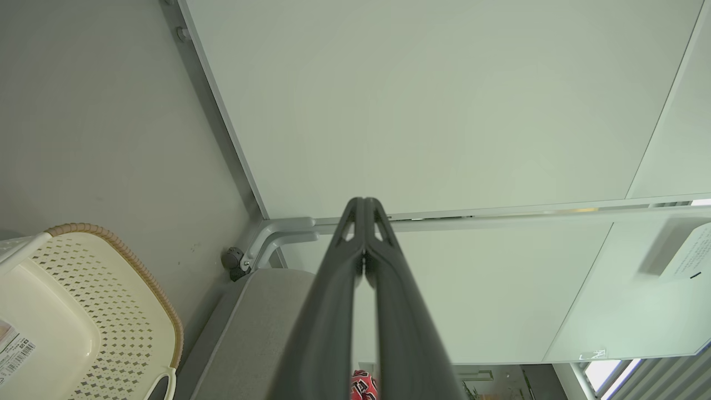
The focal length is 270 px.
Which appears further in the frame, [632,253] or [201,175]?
[632,253]

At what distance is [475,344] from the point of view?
1320 millimetres

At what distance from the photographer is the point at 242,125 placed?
758mm

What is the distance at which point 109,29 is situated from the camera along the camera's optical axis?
497 mm

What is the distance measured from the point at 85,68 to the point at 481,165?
2.965ft

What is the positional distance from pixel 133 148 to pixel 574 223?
1.22m

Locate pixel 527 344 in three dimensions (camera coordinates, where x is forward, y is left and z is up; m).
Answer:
(1.291, -0.826, -0.739)

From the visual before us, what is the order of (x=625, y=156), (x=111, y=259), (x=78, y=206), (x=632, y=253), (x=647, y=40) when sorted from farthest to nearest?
1. (x=632, y=253)
2. (x=625, y=156)
3. (x=647, y=40)
4. (x=78, y=206)
5. (x=111, y=259)

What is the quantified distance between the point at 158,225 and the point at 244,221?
1.122 ft

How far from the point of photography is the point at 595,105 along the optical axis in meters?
0.66

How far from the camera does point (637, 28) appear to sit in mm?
553

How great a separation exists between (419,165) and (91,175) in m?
0.73

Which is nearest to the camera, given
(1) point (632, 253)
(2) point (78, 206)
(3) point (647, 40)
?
(2) point (78, 206)

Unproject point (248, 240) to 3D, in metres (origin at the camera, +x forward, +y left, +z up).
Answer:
(0.942, 0.373, -0.169)

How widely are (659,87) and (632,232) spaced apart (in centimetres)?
50.2

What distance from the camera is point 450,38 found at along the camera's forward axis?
1.974ft

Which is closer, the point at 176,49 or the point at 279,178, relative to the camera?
the point at 176,49

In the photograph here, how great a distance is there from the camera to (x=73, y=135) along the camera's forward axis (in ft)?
1.41

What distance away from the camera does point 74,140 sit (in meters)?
0.43

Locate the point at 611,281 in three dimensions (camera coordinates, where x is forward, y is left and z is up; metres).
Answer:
(1.009, -0.978, -0.345)

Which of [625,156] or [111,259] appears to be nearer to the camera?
[111,259]

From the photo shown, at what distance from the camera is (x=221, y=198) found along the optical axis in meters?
0.81

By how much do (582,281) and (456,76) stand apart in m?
0.96
